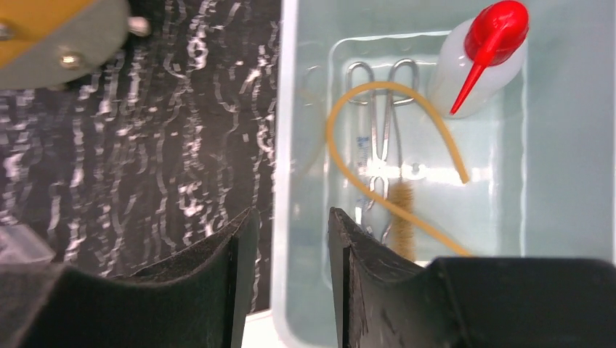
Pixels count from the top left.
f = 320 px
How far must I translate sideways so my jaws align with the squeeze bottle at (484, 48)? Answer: right 4.7 in
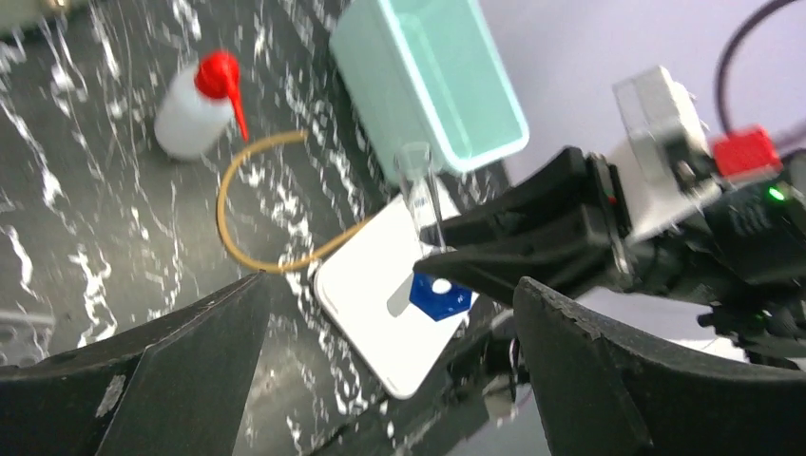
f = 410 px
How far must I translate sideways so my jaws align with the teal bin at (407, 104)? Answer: right 0.7 in
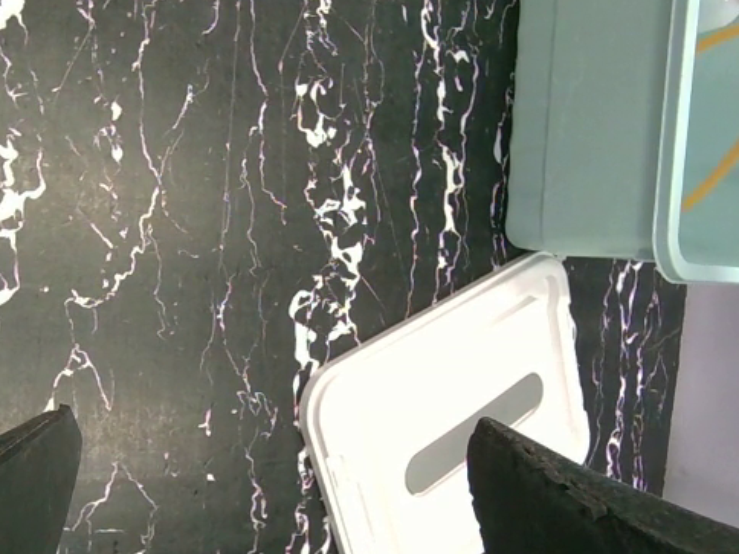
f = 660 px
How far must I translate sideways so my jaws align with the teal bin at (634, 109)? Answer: right 9.3 in
